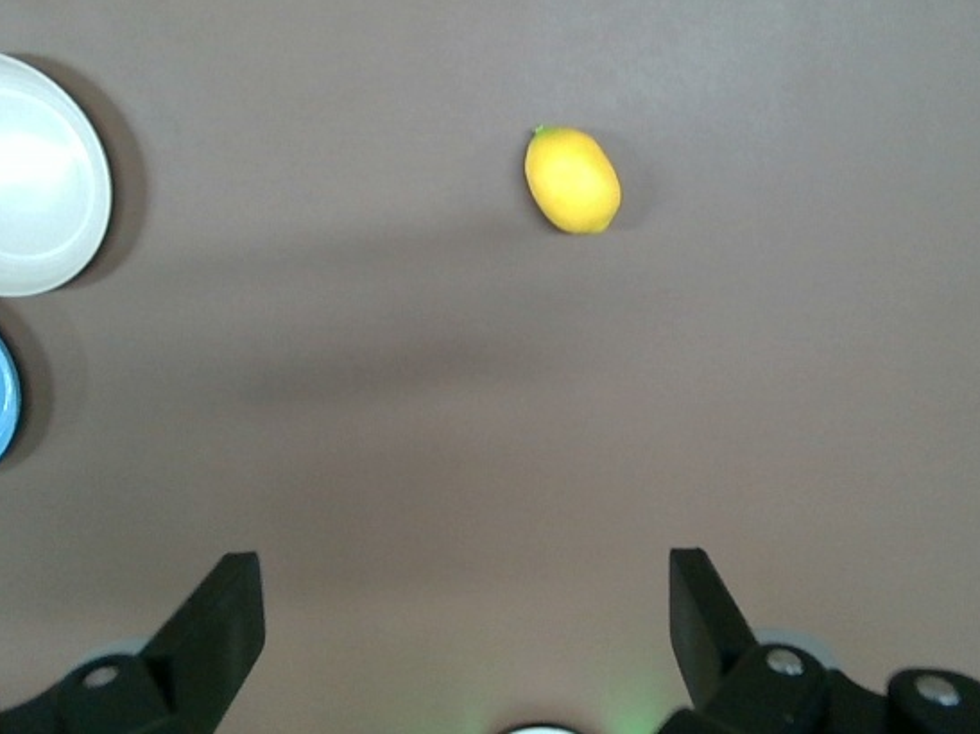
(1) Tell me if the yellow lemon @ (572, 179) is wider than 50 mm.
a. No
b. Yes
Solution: b. Yes
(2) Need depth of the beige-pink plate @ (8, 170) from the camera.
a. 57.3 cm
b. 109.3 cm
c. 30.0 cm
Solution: a. 57.3 cm
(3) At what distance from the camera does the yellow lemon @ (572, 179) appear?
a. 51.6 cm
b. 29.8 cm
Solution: a. 51.6 cm
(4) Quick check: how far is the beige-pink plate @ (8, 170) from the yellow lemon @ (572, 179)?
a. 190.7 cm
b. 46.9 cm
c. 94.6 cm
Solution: b. 46.9 cm
